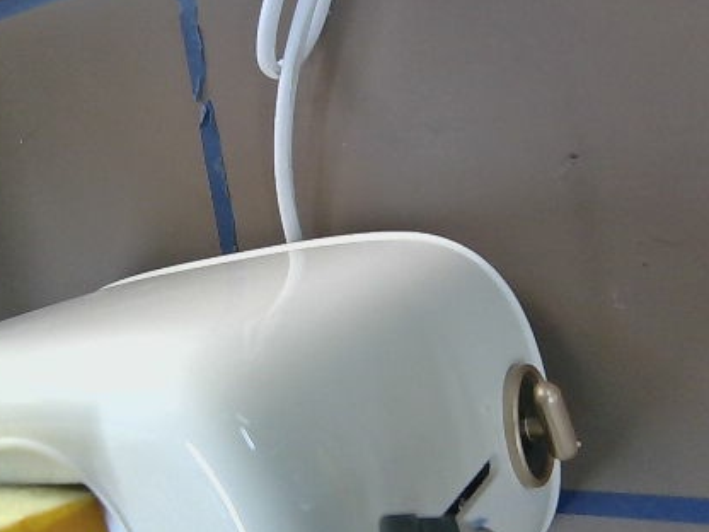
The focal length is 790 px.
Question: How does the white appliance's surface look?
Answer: Smooth and glossy

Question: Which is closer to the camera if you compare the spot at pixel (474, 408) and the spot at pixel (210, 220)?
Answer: the spot at pixel (474, 408)

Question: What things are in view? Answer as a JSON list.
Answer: ["white appliance", "white cord", "bronze-coloured knob", "blue tape", "brown surface", "yellow object"]

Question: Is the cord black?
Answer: No, it's white

